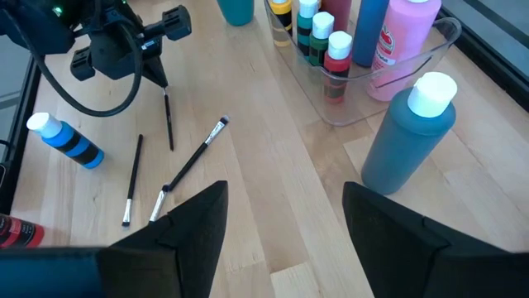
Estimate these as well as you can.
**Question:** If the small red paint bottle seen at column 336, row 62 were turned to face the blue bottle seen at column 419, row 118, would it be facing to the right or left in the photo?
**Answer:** right

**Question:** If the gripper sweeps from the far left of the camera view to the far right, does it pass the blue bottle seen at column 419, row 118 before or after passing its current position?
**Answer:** after

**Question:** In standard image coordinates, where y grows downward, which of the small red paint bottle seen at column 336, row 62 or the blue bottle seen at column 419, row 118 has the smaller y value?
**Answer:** the small red paint bottle

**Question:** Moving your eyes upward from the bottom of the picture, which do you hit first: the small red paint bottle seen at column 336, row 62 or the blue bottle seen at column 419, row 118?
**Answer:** the blue bottle

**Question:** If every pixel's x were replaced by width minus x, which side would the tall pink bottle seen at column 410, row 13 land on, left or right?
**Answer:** left

